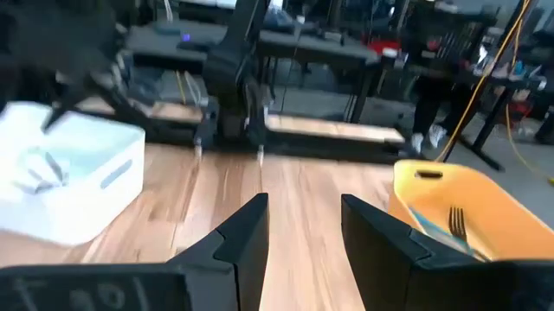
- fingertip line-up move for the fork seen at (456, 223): Right 247 mm, down 184 mm
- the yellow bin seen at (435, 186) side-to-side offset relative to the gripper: Right 223 mm
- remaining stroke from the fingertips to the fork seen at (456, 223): 257 mm
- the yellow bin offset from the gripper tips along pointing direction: 289 mm
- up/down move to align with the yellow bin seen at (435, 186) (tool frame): Down 138 mm
